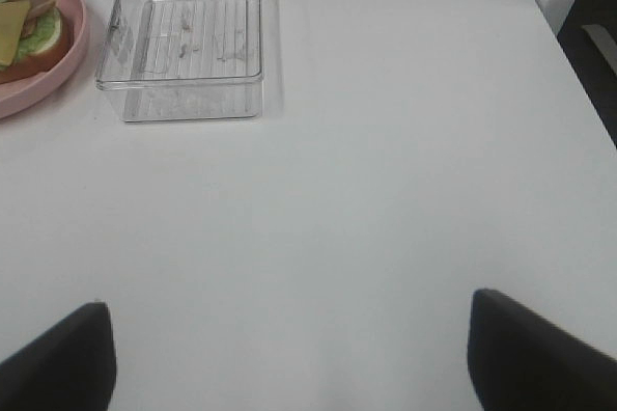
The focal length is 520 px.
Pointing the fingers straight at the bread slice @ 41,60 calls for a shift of 21.0 cm to the left and 1.9 cm up.
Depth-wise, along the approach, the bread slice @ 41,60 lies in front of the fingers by 38.5 cm.
